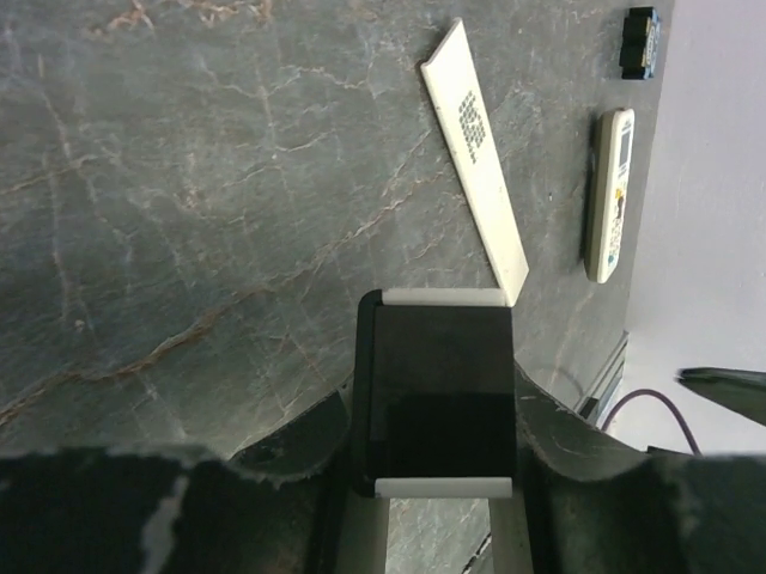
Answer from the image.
How far do I need to slide sideways to line up with the white strip at (478, 487) in millimetres? Answer in JSON. Positive means right. -> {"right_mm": 6}
Tell me the distance from the camera to the white strip at (478, 487). [millimetres] Answer in JSON. -> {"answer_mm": 69}
